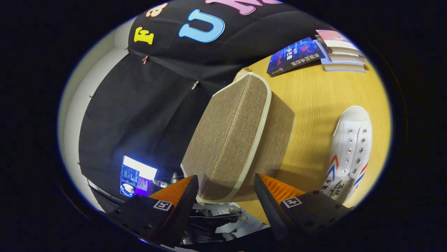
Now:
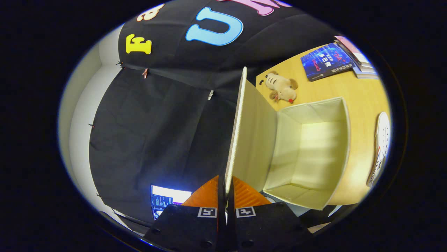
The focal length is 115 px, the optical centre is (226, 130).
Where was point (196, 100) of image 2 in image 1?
[181, 87]
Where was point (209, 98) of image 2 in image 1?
[192, 88]
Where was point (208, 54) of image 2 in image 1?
[197, 49]
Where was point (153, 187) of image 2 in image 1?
[125, 157]
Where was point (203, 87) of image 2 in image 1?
[190, 78]
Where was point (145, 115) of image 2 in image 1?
[135, 95]
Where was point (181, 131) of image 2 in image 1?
[161, 112]
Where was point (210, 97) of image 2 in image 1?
[194, 87]
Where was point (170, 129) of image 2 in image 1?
[152, 109]
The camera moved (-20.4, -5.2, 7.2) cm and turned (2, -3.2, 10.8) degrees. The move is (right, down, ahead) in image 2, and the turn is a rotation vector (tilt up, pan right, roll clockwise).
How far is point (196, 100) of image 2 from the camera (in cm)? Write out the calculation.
In image 1: (181, 87)
Lens distortion: too large to triangulate
Depth by eye ≈ 98.7 cm
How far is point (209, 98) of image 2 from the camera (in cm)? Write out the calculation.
In image 1: (192, 88)
Lens distortion: too large to triangulate
Depth by eye ≈ 103.5 cm
